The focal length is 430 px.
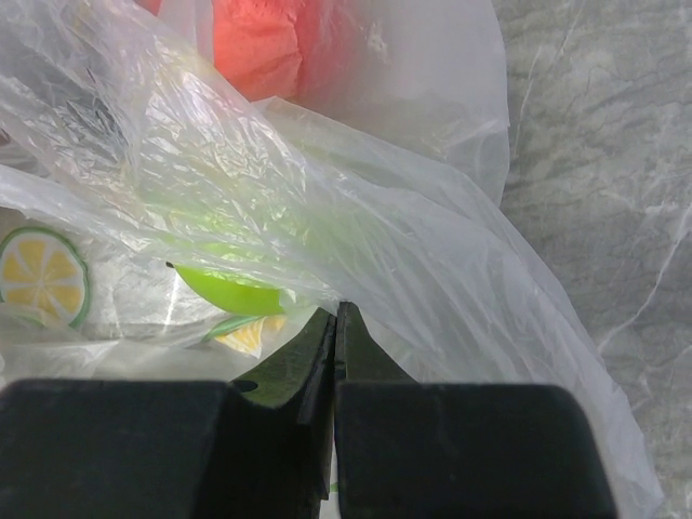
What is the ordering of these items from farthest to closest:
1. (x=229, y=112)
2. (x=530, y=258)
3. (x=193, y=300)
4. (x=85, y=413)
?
(x=193, y=300)
(x=530, y=258)
(x=229, y=112)
(x=85, y=413)

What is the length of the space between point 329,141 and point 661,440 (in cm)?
21.6

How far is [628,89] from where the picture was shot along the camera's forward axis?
18.6 centimetres

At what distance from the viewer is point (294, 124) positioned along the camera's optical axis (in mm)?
195

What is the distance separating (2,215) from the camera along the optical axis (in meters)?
0.247

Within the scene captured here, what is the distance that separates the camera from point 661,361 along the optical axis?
199mm

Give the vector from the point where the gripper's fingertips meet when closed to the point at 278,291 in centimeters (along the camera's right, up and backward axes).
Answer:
(-2.7, 0.4, -3.3)

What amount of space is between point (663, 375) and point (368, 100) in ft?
0.637

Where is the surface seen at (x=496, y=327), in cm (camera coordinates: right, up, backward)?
(6.8, -3.3, -20.3)

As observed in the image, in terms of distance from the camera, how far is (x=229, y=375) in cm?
23.5

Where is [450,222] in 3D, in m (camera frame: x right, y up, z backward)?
(0.044, 0.016, -0.197)

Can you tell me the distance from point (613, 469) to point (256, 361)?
0.189 metres

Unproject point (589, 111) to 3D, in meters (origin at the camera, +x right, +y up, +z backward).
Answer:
(0.106, 0.066, -0.190)

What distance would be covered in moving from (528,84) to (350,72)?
0.273 ft

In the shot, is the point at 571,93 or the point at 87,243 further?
the point at 87,243

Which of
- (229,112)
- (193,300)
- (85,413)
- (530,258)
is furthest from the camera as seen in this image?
(193,300)

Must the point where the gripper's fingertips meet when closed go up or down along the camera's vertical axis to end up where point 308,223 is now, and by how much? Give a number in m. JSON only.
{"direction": "up", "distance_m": 0.033}

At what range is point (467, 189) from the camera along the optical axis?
19.9 cm

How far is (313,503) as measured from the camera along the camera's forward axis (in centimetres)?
7.7

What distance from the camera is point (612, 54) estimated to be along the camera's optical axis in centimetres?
18.5

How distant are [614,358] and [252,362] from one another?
0.604 ft

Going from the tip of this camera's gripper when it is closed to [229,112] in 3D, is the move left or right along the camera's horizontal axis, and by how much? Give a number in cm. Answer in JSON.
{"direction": "left", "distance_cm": 4.8}

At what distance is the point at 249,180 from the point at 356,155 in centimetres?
5.2

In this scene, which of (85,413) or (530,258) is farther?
(530,258)

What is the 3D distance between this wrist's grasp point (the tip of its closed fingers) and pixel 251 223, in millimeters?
53

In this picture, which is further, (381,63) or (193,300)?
(193,300)

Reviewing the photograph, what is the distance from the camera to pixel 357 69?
207 millimetres
